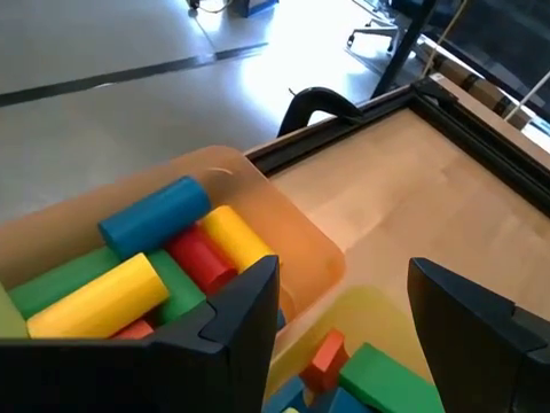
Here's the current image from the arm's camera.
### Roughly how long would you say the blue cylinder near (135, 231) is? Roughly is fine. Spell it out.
Sixty-four millimetres

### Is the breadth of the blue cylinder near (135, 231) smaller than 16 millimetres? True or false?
False

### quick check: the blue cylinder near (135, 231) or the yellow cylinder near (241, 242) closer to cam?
The blue cylinder

